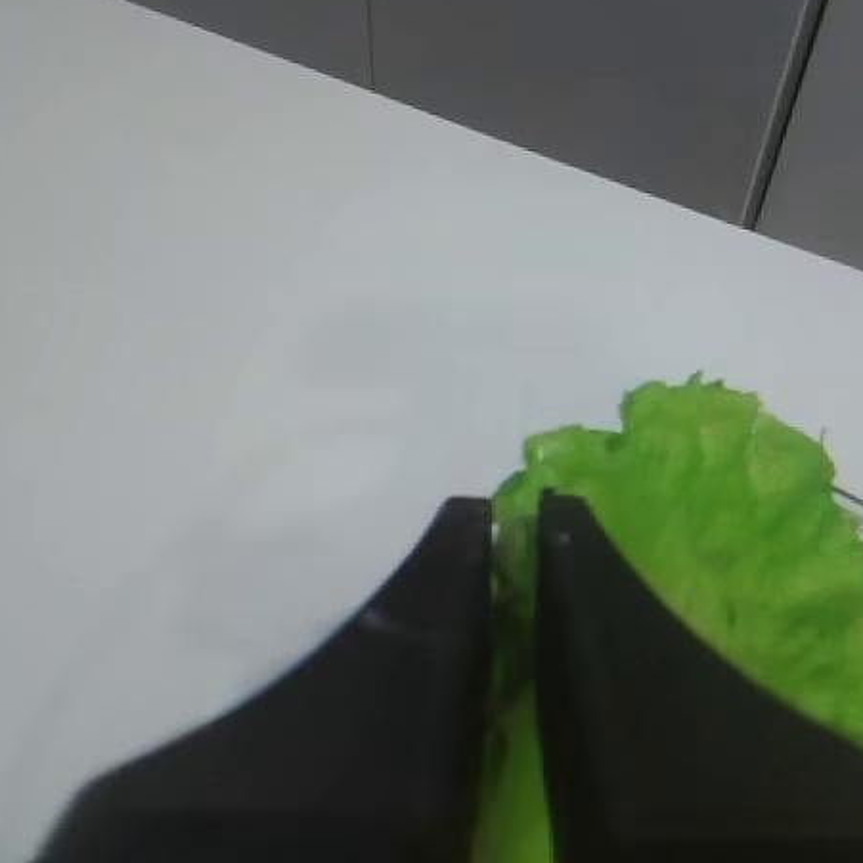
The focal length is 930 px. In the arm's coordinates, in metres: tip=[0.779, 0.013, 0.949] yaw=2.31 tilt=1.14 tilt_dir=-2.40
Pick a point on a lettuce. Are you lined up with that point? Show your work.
Lettuce: at (762, 555)
Where the gripper would land if lowered vertically: (513, 850)
Offset right in the image ≈ 0.040 m
Offset up in the image ≈ 0.015 m
Image right, in the arm's axes = (cos(yaw), sin(yaw)) = (cos(2.31), sin(2.31)) = (-0.674, 0.739)
Image up, in the arm's axes = (-sin(yaw), cos(yaw)) = (-0.739, -0.674)
Move = offset right × image right + offset up × image up = 0.040 × (-0.674, 0.739) + 0.015 × (-0.739, -0.674) = (-0.038, 0.019) m
Target = tip + move = (0.779, 0.013) + (-0.038, 0.019) = (0.741, 0.032) m
Distance to move = √((-0.038)² + 0.019²) = 0.042 m
Lined up (within 0.02 m)? 0.042 ≥ 0.02, so no
